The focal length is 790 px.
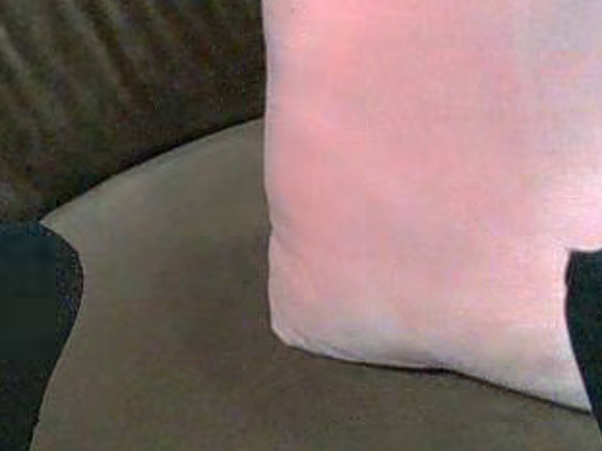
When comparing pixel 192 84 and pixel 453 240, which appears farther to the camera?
pixel 192 84

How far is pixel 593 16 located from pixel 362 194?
0.150 meters

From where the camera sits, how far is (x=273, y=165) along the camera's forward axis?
1.575ft

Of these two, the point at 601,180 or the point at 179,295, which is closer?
the point at 601,180

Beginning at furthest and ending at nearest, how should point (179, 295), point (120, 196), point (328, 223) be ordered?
point (120, 196) → point (179, 295) → point (328, 223)

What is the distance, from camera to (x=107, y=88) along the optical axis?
0.658 metres

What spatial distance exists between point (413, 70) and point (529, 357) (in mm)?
172

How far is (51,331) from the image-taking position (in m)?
0.091

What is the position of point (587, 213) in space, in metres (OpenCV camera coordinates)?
(0.145, -0.006, 0.411)

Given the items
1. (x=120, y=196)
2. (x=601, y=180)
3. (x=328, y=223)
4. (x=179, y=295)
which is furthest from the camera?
(x=120, y=196)

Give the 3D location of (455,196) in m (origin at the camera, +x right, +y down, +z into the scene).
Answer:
(0.083, -0.016, 0.430)

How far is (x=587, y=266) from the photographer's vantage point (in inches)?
3.93

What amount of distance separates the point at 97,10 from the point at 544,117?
1.250 feet

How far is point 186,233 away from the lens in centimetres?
63.4

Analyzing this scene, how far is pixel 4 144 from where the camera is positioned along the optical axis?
2.146 ft

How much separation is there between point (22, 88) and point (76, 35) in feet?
0.206

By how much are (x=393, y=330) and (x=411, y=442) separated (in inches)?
2.69

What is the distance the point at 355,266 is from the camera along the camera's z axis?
0.471m

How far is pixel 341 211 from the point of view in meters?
0.461

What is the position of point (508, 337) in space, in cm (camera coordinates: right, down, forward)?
(11.4, 6.2, 44.7)

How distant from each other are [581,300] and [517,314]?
350mm

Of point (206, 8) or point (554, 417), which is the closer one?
point (554, 417)

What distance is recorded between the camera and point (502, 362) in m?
0.461
